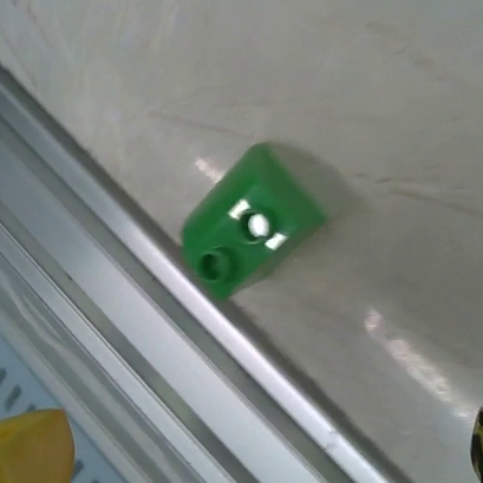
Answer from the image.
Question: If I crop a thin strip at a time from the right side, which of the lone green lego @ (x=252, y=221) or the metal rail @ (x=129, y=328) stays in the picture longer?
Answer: The metal rail

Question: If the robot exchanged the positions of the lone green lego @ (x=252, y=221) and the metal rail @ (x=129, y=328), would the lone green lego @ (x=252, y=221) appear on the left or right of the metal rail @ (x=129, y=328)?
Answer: Left

